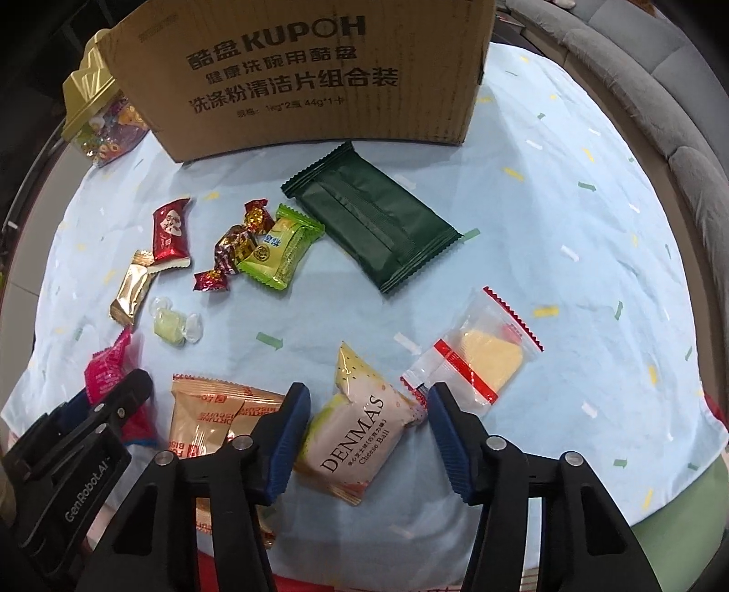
Q: What distance separates the brown cardboard box located at (310, 78) from the camera?
A: Somewhere near 113 millimetres.
Q: distance camera the surface at (392, 234)
A: Around 137 millimetres.
Q: How far back from the lens is the surface at (500, 239)?
A: Depth: 140 millimetres.
Q: Next: the surface at (263, 494) or the surface at (295, 186), which is closer to the camera?
A: The closer one is the surface at (263, 494).
Q: Compute the norm of the vector from the brown cardboard box located at (310, 78) to the surface at (445, 87).
A: Straight line: 75 millimetres.
